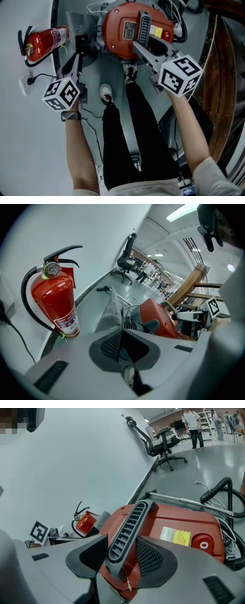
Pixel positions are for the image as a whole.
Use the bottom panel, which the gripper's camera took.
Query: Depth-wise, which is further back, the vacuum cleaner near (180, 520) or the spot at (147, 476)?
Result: The spot at (147, 476).
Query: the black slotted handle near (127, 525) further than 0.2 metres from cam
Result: No.
